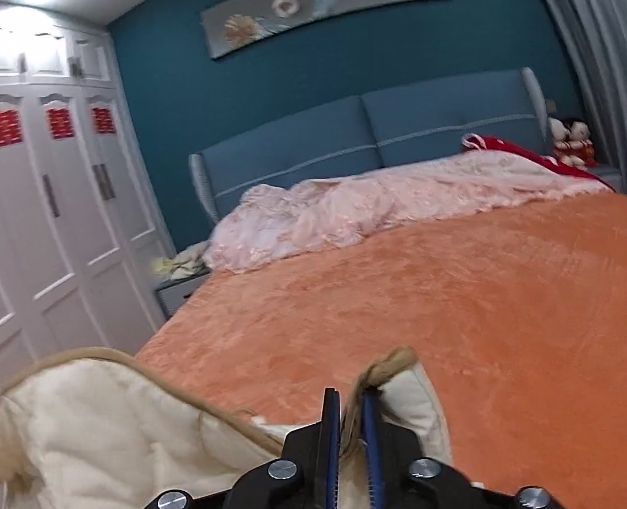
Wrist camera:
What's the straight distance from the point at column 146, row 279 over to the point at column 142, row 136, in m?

0.95m.

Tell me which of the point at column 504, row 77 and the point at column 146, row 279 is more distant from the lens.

The point at column 146, row 279.

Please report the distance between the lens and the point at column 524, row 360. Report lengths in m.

0.42m.

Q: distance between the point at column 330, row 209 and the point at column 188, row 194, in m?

1.11m.

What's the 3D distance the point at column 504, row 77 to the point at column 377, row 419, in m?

2.11m.

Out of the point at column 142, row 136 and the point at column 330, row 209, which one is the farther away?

The point at column 142, row 136.

